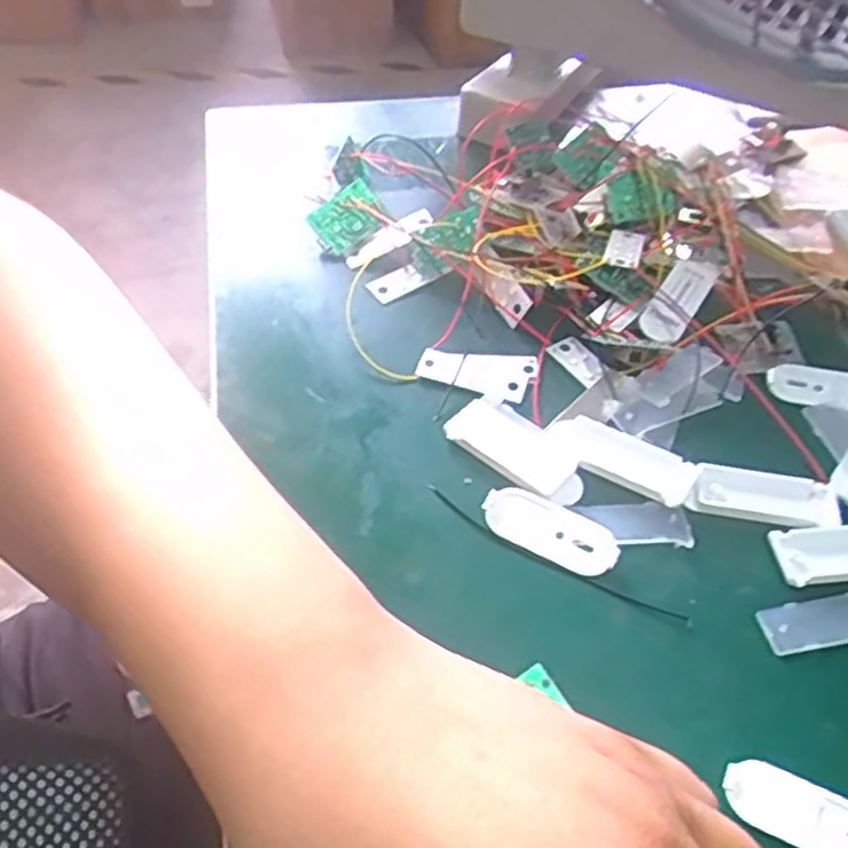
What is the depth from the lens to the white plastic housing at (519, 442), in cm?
34.6
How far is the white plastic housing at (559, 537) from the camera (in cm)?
32.0
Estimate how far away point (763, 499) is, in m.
0.33
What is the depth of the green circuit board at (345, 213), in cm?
42.9
